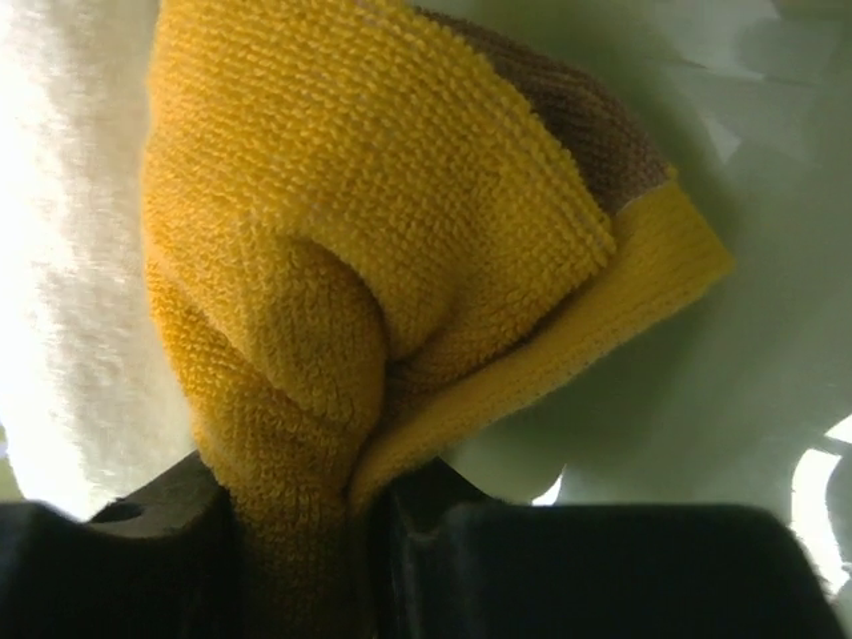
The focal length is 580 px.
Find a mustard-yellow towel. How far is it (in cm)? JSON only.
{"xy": [424, 225], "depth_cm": 7.6}
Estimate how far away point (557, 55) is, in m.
0.099
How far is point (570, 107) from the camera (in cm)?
8.6
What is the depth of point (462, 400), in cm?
8.6
